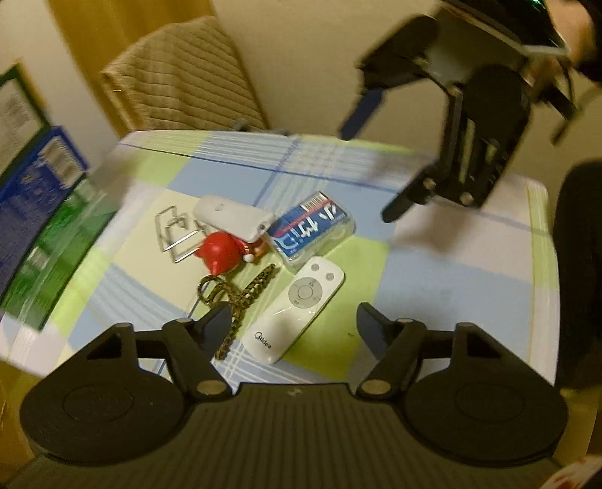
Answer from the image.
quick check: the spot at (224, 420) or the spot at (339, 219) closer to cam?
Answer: spot at (224, 420)
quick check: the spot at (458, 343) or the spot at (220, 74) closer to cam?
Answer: spot at (458, 343)
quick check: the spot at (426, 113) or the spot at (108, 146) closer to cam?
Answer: spot at (108, 146)
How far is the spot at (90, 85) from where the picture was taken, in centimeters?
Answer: 43.8
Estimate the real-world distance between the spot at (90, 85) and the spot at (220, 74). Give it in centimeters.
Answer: 39.2
